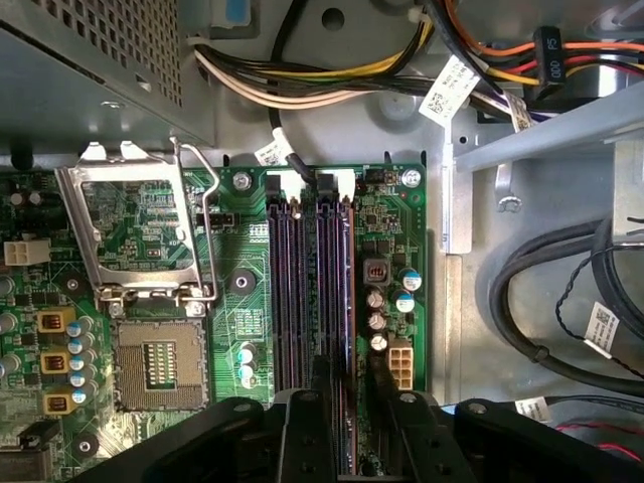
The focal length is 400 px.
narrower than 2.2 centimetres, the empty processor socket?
Nope
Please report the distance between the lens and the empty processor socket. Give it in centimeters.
17.7
